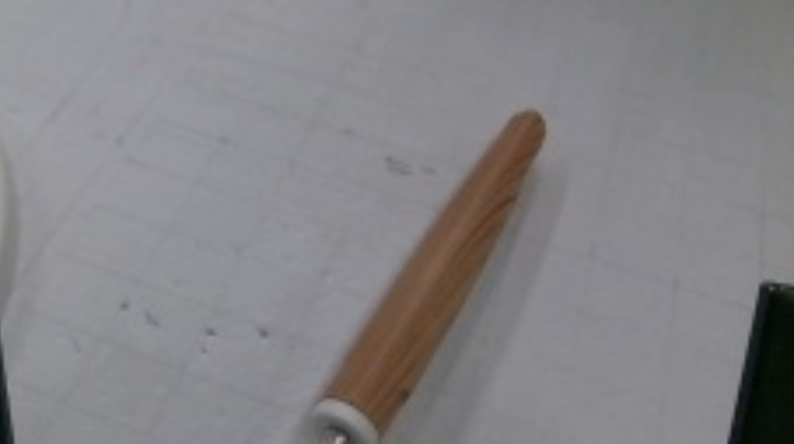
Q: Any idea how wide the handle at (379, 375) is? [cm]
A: Edge to edge, the handle at (379, 375) spans 1.7 centimetres.
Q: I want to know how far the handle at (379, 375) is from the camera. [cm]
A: Seen from the camera, the handle at (379, 375) lies at a depth of 17.5 centimetres.
